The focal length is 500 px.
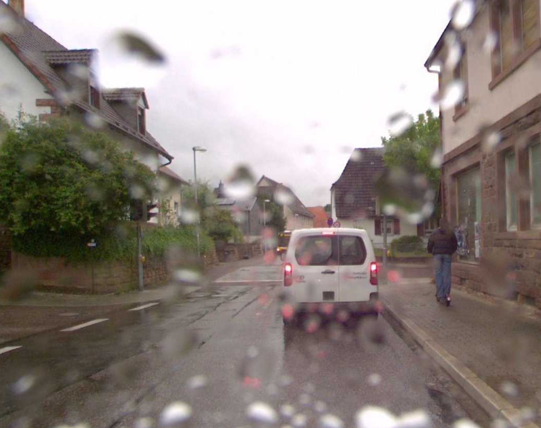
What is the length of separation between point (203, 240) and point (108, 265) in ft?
37.6

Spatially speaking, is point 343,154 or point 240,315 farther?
point 343,154

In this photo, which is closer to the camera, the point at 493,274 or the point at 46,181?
the point at 493,274

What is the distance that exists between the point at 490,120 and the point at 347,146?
7.20 metres

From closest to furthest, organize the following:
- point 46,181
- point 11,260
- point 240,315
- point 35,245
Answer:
point 240,315, point 46,181, point 35,245, point 11,260

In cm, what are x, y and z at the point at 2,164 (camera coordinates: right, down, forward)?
(-683, -122, 1451)

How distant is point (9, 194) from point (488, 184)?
40.4 ft

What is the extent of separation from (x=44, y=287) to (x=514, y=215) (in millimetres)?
13628

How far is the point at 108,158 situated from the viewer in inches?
640

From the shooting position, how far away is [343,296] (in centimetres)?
872

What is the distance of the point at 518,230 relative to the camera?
8829 mm

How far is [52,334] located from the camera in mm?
16417

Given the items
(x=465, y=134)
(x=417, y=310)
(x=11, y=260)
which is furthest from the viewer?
(x=11, y=260)

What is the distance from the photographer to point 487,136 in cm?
1034

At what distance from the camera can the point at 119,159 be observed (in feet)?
53.2

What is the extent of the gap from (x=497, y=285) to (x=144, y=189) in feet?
36.0

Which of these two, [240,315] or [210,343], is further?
[240,315]

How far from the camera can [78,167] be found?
592 inches

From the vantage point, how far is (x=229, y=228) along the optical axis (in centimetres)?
4404

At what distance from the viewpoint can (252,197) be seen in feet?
228

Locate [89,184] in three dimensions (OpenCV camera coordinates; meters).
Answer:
(-4.84, -0.77, 14.89)

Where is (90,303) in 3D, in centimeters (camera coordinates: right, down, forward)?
(-484, 248, 1477)

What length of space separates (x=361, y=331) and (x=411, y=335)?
0.99m
